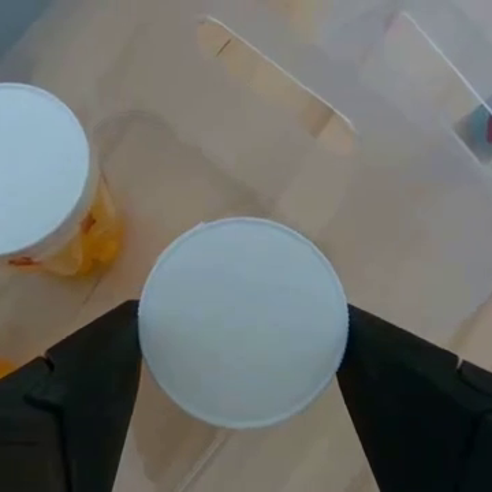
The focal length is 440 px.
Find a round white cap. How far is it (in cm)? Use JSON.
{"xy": [243, 308], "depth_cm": 8.9}
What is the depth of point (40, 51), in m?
0.185
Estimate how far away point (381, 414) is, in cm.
8.3
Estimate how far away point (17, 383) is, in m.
0.065
